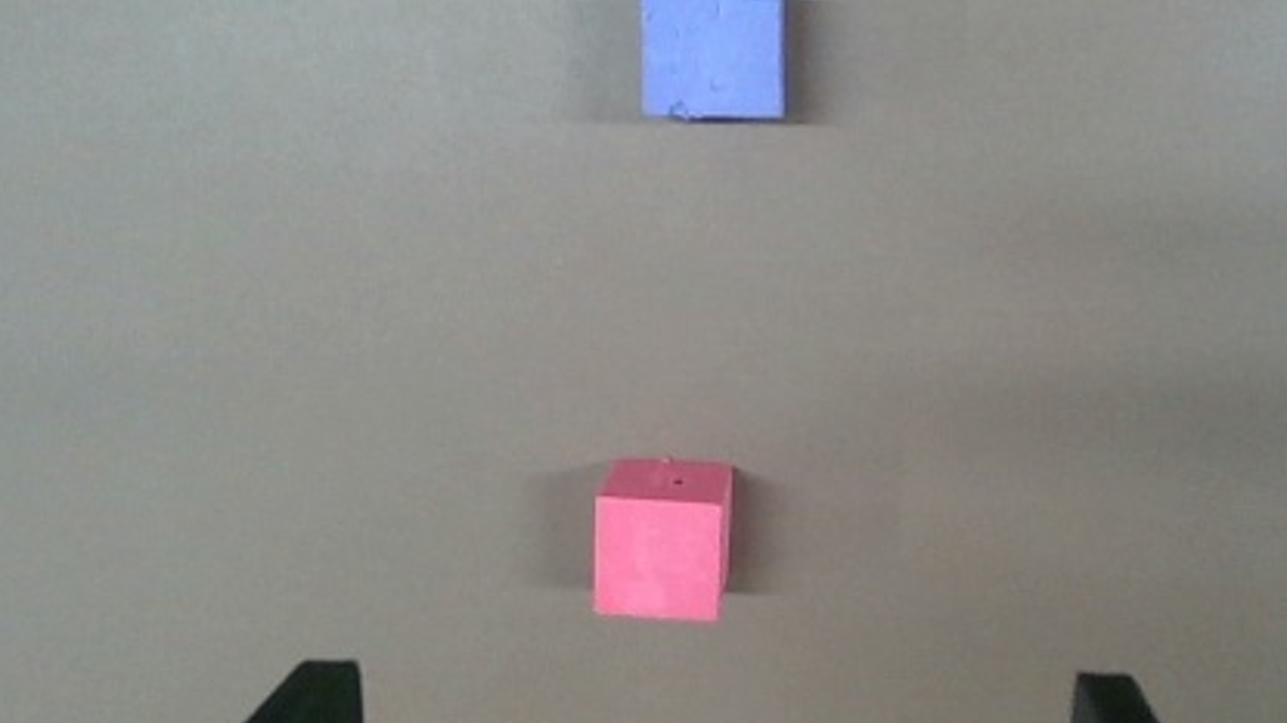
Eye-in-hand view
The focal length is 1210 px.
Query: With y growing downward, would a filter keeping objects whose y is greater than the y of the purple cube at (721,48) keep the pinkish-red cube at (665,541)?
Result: Yes.
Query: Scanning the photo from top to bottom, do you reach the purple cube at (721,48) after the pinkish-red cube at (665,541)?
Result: No.
